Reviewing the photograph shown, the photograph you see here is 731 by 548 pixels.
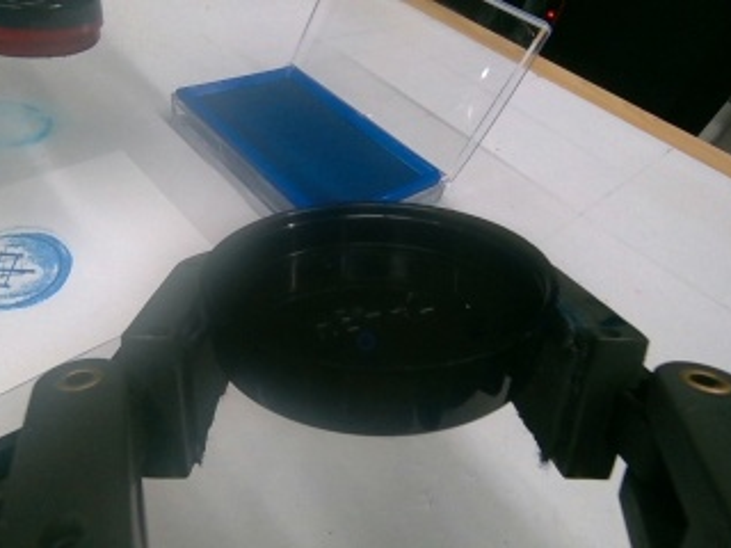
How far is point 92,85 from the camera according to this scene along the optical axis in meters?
0.280

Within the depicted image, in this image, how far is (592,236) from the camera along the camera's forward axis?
0.286 meters

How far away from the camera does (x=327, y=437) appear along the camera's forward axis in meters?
0.167

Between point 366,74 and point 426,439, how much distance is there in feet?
0.698

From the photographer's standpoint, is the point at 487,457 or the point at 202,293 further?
the point at 487,457

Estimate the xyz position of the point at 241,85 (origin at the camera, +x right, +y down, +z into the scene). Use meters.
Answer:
(-0.074, -0.112, 0.288)

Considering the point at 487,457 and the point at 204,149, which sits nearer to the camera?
the point at 487,457

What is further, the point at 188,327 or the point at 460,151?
the point at 460,151

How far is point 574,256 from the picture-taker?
268 mm

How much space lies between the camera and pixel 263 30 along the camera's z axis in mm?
384

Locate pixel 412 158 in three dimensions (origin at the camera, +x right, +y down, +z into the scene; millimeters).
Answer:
(25, -62, 271)

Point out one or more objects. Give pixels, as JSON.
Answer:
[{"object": "round black cap", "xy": [380, 311]}]

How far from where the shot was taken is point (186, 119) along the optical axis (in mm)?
266

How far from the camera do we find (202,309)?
0.263 feet

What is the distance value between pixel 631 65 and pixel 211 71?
1.614 m

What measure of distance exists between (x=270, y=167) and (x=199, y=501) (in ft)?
0.501

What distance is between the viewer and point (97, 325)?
17.4cm

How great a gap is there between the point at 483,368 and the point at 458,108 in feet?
0.715
